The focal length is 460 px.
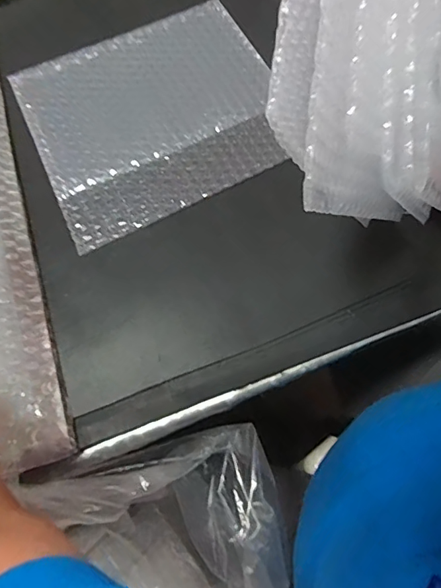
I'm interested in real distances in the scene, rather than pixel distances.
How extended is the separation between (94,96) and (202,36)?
0.456 ft

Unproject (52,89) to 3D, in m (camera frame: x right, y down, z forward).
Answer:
(-0.177, -0.217, 0.471)

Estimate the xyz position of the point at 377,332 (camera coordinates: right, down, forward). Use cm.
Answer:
(13.1, 3.1, 38.0)

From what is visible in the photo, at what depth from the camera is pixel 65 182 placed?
43.7cm

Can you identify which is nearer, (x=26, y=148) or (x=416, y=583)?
(x=416, y=583)

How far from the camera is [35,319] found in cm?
39.3

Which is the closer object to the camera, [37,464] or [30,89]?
[37,464]

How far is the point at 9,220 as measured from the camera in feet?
1.384

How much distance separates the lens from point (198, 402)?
1.242 feet

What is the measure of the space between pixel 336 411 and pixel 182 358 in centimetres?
32.6

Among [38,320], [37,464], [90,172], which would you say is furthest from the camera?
[90,172]

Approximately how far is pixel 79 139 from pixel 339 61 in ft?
1.091

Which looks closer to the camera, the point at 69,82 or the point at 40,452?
the point at 40,452

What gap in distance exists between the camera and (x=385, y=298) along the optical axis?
38.6cm

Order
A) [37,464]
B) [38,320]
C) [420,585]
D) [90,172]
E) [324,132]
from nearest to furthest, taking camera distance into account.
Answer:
1. [324,132]
2. [420,585]
3. [37,464]
4. [38,320]
5. [90,172]

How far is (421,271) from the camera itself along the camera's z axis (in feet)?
1.270

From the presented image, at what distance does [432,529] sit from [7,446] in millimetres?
278

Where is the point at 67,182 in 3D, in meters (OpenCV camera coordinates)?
(-0.145, -0.108, 0.436)

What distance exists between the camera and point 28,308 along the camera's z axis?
0.393 meters

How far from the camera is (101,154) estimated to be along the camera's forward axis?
0.443 meters

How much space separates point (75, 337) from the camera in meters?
0.394

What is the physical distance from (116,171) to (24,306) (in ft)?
0.483

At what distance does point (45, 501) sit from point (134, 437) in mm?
76
